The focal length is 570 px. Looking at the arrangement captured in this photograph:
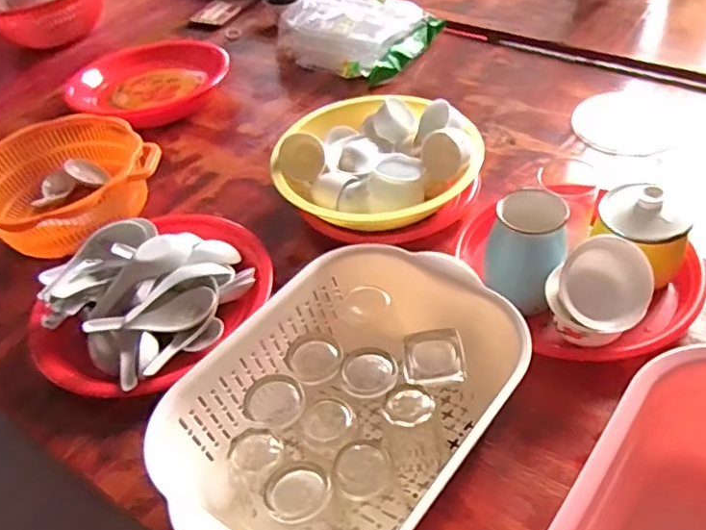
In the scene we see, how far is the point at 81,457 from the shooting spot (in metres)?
0.544

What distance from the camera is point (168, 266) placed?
2.046 feet

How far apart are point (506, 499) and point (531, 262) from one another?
0.722 feet

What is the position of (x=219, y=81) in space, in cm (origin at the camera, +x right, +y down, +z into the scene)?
(-21.7, -29.7, 100.6)

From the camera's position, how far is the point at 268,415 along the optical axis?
48.4cm

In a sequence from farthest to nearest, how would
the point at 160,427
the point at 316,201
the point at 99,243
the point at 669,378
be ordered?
the point at 316,201, the point at 99,243, the point at 160,427, the point at 669,378

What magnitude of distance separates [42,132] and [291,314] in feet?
1.776

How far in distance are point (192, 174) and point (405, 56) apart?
1.355 feet

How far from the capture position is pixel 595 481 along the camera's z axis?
345mm

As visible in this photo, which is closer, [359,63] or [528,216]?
[528,216]

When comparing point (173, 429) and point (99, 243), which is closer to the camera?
point (173, 429)

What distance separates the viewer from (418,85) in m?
0.984

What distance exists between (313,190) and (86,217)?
11.15 inches

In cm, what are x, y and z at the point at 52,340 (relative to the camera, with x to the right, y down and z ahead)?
(-32.1, 8.5, 63.1)

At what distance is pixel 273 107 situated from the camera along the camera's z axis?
99.4cm

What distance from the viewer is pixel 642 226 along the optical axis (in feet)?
1.777

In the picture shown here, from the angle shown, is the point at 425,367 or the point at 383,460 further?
the point at 425,367

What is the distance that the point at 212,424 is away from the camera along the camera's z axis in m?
0.491

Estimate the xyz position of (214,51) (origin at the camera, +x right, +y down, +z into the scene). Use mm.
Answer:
(-234, -361, 1058)

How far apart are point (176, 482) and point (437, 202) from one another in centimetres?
42.0

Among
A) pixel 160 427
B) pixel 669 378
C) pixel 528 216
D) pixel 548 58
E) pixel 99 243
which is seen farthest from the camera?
pixel 548 58

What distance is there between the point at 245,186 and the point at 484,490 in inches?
21.39

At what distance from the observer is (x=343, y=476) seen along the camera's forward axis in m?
0.405
